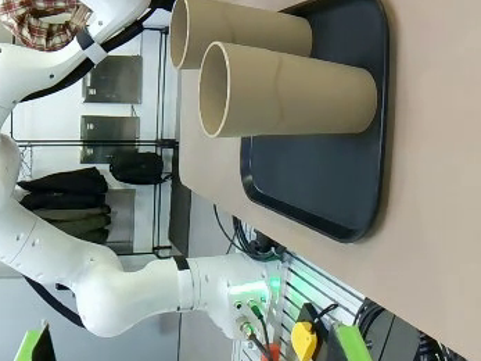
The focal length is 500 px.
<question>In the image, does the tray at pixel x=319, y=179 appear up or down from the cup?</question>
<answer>Down</answer>
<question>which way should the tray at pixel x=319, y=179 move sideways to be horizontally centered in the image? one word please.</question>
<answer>Left</answer>
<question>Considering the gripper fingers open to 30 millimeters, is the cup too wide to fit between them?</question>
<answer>Yes</answer>
